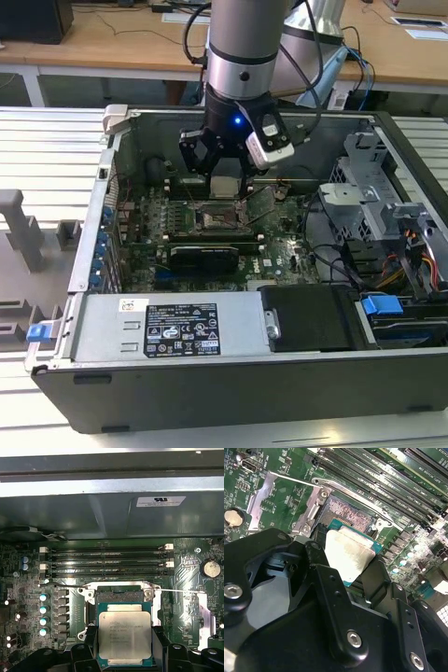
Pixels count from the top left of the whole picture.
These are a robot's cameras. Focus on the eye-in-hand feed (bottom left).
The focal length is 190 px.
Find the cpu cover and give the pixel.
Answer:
(202, 616)

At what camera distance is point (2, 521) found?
0.16 m

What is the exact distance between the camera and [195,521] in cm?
16.9

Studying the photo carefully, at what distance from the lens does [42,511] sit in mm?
140

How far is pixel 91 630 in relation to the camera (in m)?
0.15

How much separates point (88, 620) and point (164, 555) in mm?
120

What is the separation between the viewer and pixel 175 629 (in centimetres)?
22.2

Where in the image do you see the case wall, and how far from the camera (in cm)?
[105,513], 14.4 cm

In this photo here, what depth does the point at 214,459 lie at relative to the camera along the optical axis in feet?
0.27

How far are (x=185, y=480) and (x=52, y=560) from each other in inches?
7.07

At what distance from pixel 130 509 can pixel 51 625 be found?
0.565 feet

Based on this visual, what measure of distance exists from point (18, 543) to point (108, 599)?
0.440 feet

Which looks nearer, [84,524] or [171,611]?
[84,524]

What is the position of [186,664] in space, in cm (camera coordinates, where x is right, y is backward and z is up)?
(3.7, -8.9, -5.1)

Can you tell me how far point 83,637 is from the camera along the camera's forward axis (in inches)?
8.77

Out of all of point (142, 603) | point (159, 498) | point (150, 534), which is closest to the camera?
point (159, 498)

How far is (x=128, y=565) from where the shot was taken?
0.748 feet

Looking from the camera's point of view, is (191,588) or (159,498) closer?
(159,498)

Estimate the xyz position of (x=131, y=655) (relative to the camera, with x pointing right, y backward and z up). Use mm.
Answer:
(16, -147, -77)
